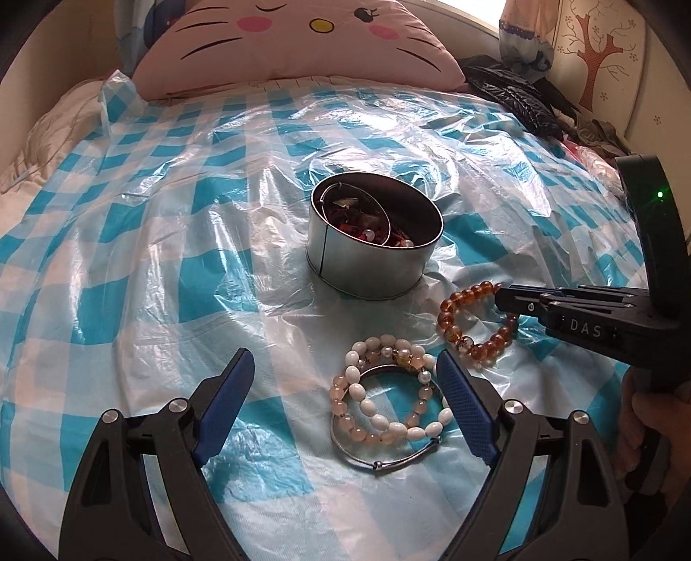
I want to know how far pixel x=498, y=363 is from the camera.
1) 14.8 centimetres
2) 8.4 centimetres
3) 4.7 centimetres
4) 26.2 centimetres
1) 14.8 centimetres
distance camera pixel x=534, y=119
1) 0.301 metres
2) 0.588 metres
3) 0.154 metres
2) 0.588 metres
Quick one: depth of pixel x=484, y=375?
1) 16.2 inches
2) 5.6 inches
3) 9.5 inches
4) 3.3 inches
2) 5.6 inches
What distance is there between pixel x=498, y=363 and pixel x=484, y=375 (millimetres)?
16 millimetres
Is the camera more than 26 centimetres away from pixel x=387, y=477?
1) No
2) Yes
1) No
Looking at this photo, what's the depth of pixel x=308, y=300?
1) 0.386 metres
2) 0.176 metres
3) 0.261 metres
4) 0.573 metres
2) 0.176 metres
